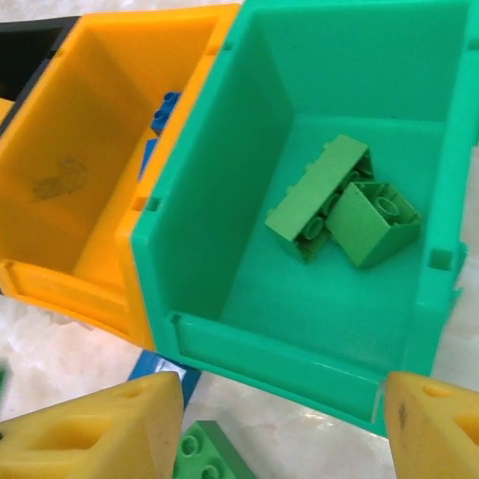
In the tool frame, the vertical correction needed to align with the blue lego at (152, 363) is 74 mm down.
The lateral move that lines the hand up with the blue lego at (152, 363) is 68 mm left.
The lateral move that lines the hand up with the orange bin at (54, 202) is 143 mm left.
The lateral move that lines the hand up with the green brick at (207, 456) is 34 mm left.
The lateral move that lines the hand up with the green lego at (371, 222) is 42 mm right.
